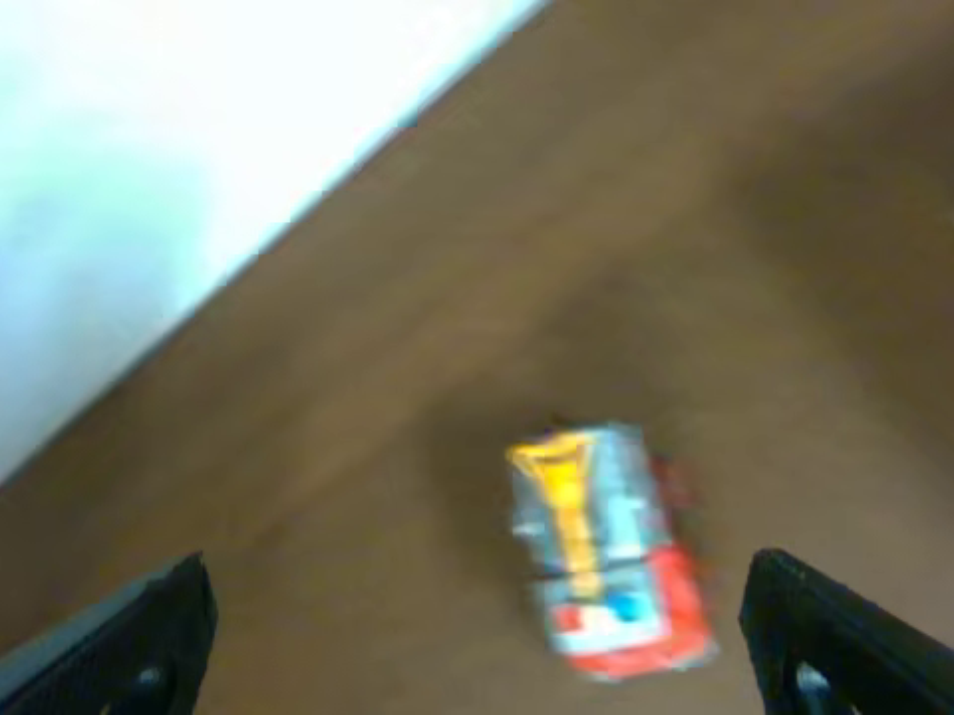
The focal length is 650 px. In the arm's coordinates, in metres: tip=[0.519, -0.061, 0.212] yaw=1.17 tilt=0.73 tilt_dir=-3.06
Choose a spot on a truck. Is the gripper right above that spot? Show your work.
Truck: pixel (611, 547)
Going straight down, the gripper lands at: (643, 519)
Error right in the image ≈ -0.010 m
Error up in the image ≈ -0.009 m
Image right, in the arm's axes = (cos(yaw), sin(yaw)) = (cos(1.17), sin(1.17)) = (0.390, 0.921)
Image up, in the arm's axes = (-sin(yaw), cos(yaw)) = (-0.921, 0.390)
Move = error right × image right + error up × image up = -0.010 × (0.390, 0.921) + (-0.009) × (-0.921, 0.390) = (0.004, -0.013) m
Goal = tip + move = (0.519, -0.061) + (0.004, -0.013) = (0.523, -0.074) m
Length of the move = √(0.004² + (-0.013)²) = 0.014 m
Lined up (within 0.02 m)? 0.014 < 0.02, so yes
